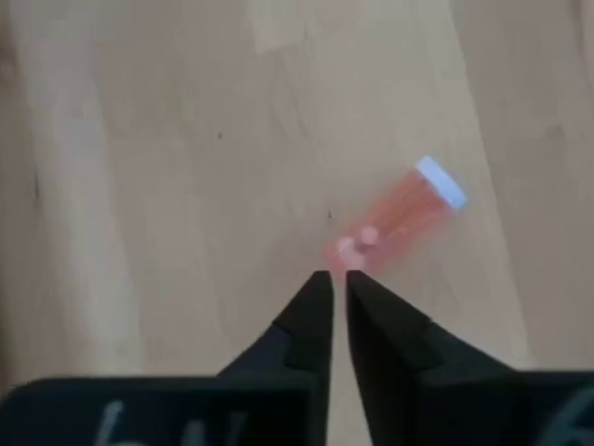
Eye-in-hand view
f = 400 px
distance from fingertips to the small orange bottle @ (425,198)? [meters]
0.090 meters
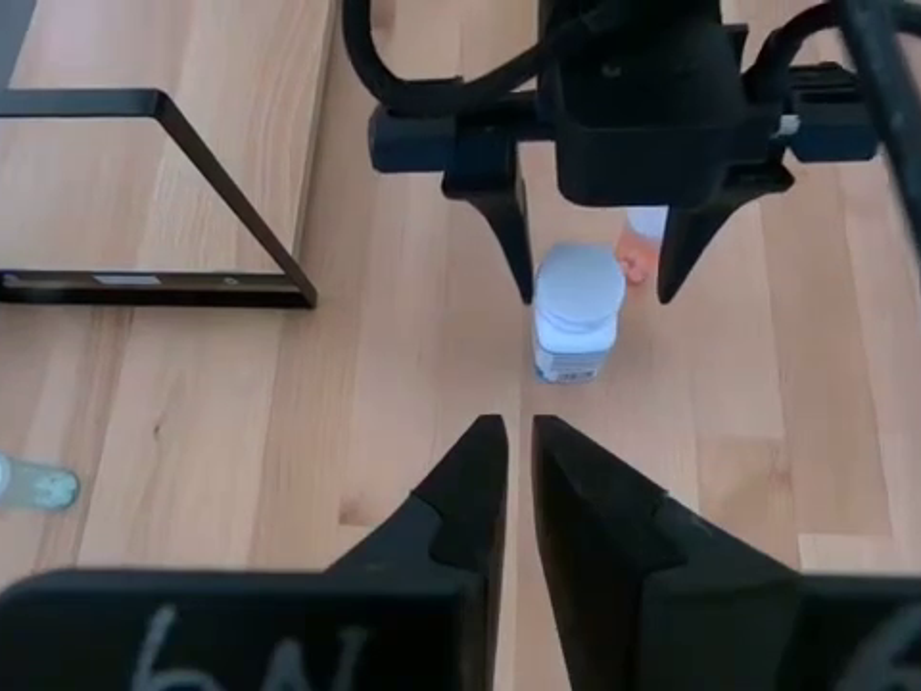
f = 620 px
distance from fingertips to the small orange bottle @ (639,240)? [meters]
0.243 meters
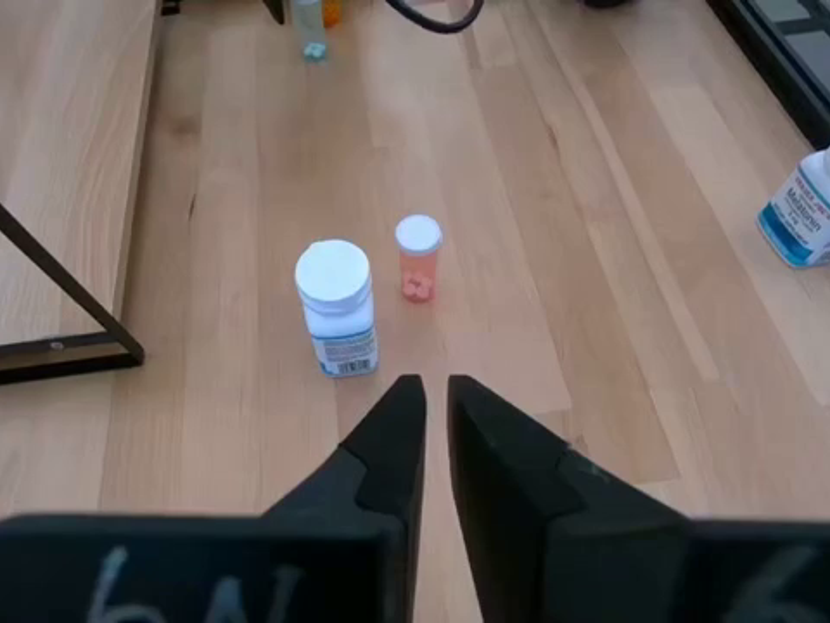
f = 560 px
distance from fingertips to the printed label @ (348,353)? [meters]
0.214 meters
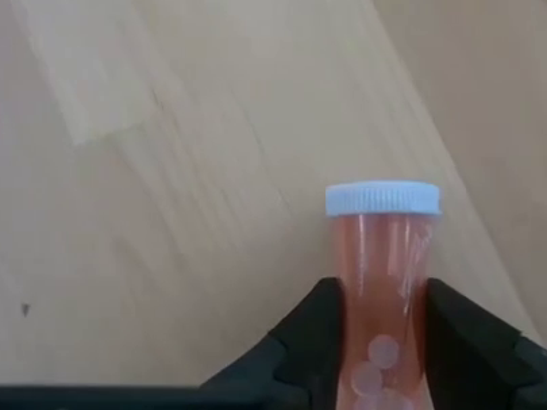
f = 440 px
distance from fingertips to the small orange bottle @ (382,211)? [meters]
0.030 meters
